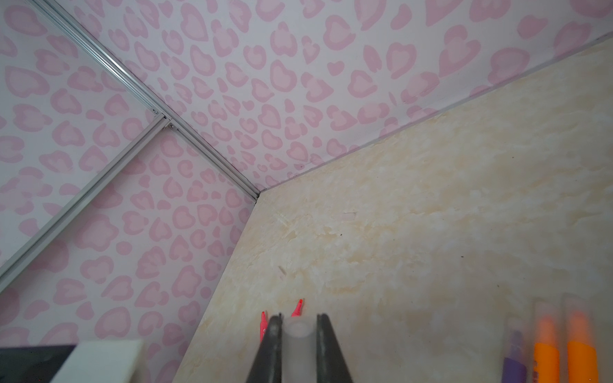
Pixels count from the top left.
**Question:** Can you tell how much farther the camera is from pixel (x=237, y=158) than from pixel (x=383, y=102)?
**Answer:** 28.1 cm

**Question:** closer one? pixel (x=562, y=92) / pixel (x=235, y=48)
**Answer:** pixel (x=562, y=92)

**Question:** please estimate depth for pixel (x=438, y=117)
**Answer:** 49.4 cm

